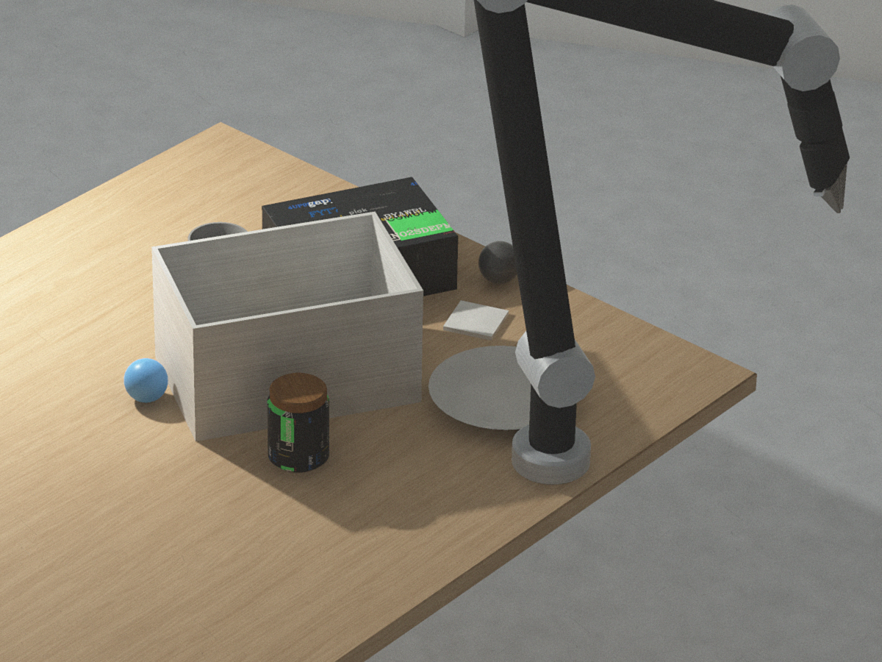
- Give me the range from the camera to the jar @ (x=298, y=422).
- Roughly 4.31m
- the depth at the ball @ (x=145, y=380)?
- Roughly 4.44m
- In three-dimensional space, how far apart are the ball @ (x=145, y=380) and the tile @ (x=475, y=320)?
- Roughly 0.47m
